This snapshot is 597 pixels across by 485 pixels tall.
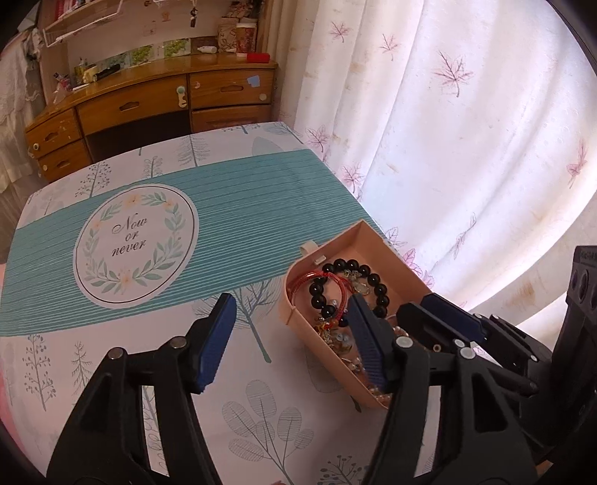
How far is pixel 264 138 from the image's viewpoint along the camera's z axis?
43.3cm

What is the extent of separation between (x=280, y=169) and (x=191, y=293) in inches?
9.59

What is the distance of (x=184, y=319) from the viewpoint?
0.20 m

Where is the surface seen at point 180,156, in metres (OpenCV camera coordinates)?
(-0.205, -0.143, 0.367)

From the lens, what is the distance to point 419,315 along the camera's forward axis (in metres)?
0.12

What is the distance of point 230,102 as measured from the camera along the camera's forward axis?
0.78 meters

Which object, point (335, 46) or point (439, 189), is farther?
point (335, 46)

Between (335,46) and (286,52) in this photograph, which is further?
(286,52)

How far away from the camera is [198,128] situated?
81.8cm

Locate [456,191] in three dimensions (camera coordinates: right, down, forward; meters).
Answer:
(0.268, -0.071, 0.301)

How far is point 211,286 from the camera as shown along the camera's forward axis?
0.23 meters

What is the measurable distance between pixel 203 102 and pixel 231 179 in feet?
2.09

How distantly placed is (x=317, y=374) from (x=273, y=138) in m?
0.42

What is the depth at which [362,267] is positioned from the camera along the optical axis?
0.26m

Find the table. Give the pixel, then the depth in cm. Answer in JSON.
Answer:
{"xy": [243, 209], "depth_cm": 30.7}

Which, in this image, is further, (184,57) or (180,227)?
(184,57)

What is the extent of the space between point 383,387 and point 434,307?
0.11 meters

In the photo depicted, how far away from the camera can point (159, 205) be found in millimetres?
290
